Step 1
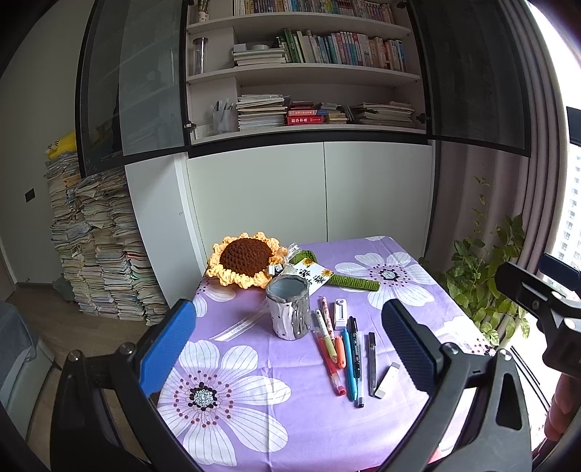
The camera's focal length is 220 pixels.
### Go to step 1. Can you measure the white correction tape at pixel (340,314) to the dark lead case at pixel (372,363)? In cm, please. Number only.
12.3

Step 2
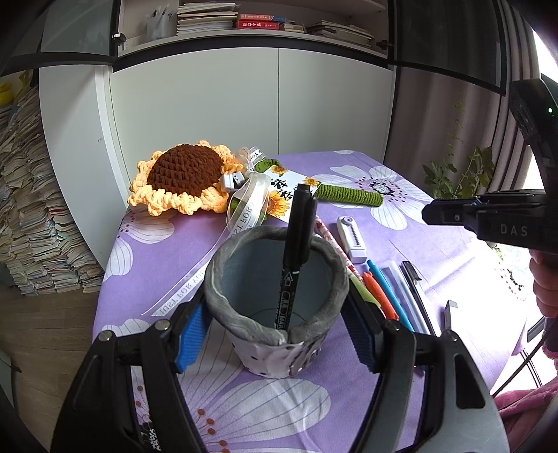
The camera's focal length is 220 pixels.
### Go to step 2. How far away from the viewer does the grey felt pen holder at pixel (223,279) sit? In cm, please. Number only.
10.3

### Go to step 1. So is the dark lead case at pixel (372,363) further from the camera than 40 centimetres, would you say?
No

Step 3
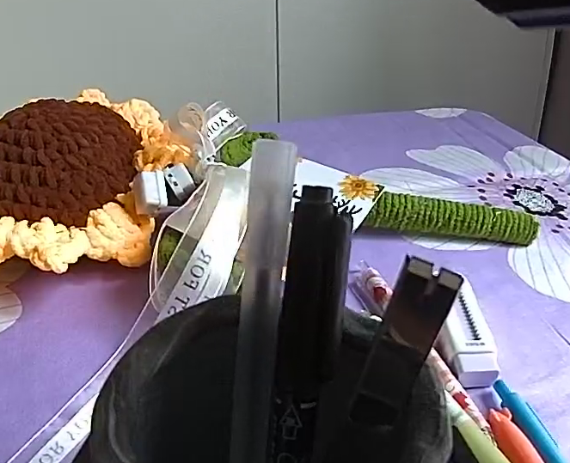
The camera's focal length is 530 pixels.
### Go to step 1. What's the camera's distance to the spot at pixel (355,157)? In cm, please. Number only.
81.1

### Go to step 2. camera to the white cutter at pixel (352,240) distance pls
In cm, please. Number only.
24.9

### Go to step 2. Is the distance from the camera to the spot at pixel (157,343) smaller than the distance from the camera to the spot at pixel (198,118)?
Yes

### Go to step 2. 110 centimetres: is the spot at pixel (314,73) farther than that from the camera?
No

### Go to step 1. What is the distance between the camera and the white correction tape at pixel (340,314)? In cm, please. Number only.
40.5

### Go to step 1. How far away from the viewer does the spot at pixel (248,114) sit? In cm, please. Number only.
75.5

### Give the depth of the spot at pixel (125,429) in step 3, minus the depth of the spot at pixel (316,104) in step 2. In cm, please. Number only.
-56.5

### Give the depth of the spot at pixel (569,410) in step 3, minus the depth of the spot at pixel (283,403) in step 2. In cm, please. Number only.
9.2

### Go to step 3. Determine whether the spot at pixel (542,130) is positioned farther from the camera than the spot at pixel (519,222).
Yes

